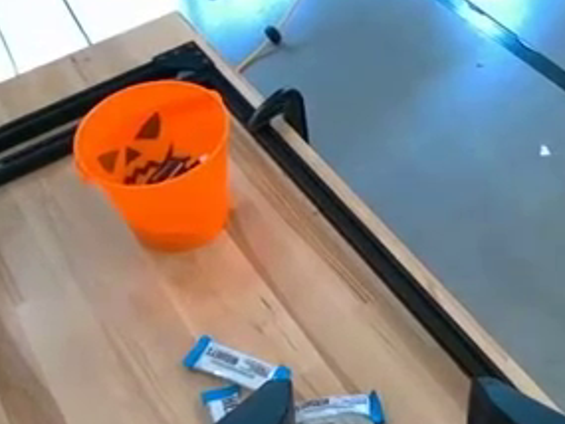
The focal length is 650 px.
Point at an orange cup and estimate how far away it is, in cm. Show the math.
Position in the image: (151, 135)
Edge pixels: (151, 82), (151, 246)
Size in the image = 246 - 82 = 164 px
Physical size ~ 16.8 cm
Depth = focal length * physical size / size in the image = 650 * 16.8 / 164 = 66.6 cm
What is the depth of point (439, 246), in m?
1.757
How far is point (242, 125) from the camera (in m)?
0.765
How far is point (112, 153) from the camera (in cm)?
66.1
